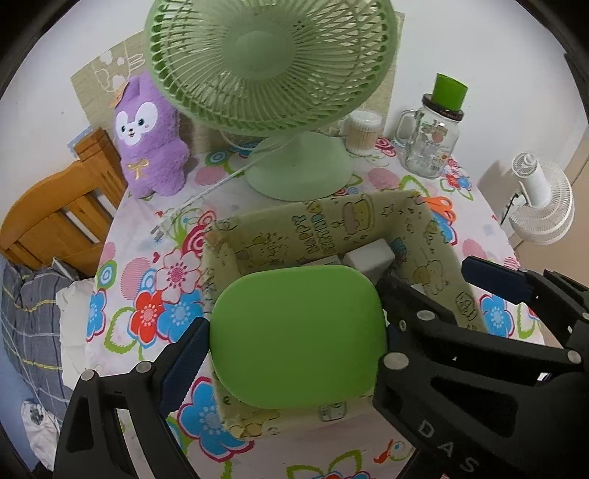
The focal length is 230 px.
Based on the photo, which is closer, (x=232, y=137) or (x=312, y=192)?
(x=312, y=192)

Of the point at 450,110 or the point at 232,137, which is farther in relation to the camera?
the point at 232,137

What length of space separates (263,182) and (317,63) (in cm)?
21.2

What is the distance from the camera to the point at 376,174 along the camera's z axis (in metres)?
0.34

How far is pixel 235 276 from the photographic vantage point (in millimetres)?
195

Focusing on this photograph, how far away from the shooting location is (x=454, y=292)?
152 mm

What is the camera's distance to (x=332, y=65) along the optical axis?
4.82 inches

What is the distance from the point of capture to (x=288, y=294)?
0.11 metres

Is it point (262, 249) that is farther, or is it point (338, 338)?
point (262, 249)

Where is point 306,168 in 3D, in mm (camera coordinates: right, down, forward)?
(14, -132, 319)

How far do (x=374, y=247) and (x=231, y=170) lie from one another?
271mm

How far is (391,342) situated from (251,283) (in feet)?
0.25

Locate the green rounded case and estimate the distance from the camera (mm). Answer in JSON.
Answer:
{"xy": [298, 337], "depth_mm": 103}

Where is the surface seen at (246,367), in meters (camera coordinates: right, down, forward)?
(-0.025, 0.053, 0.098)

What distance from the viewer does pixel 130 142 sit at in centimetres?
24.3

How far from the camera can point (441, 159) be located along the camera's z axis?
0.29m

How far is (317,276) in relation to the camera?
0.11 m

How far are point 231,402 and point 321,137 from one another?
1.290 ft
